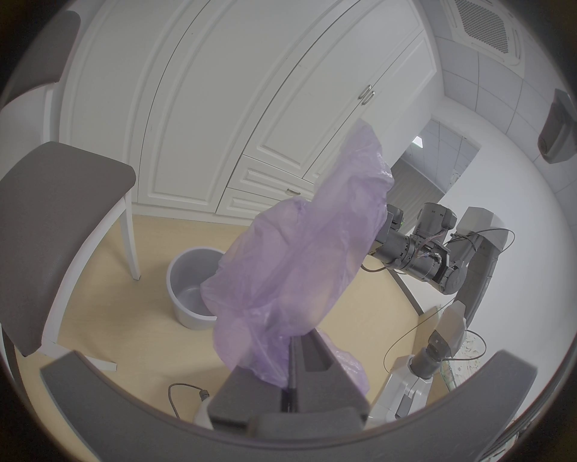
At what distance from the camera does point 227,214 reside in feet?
2.839

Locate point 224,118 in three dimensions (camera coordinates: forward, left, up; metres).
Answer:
(0.483, 0.240, 0.425)

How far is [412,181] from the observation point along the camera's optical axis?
495.7 cm

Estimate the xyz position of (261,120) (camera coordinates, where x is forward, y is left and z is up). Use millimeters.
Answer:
(551, 110, 454)

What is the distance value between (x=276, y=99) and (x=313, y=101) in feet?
0.579

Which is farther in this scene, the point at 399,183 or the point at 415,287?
the point at 399,183

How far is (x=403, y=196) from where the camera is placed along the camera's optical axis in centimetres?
523.1

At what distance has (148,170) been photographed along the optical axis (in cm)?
47.5

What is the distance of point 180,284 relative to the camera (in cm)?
46.9

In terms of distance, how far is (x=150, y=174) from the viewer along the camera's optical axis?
489mm

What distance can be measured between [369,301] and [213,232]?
135.5 cm

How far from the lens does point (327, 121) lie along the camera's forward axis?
0.669 meters

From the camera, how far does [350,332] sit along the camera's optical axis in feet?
2.816

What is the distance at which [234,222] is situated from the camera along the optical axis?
94.8cm

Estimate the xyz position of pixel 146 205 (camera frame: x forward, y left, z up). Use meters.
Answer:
(0.575, 0.674, 0.121)

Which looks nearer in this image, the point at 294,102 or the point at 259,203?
the point at 294,102

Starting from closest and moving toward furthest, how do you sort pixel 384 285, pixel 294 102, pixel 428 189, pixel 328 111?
pixel 294 102 → pixel 328 111 → pixel 384 285 → pixel 428 189

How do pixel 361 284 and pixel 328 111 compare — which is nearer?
pixel 328 111

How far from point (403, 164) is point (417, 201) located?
5.230 feet

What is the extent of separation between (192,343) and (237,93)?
0.895 m

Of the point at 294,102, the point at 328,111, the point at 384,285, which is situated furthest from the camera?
the point at 384,285

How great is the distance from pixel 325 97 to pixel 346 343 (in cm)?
130.1

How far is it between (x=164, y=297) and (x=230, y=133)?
68.3 centimetres
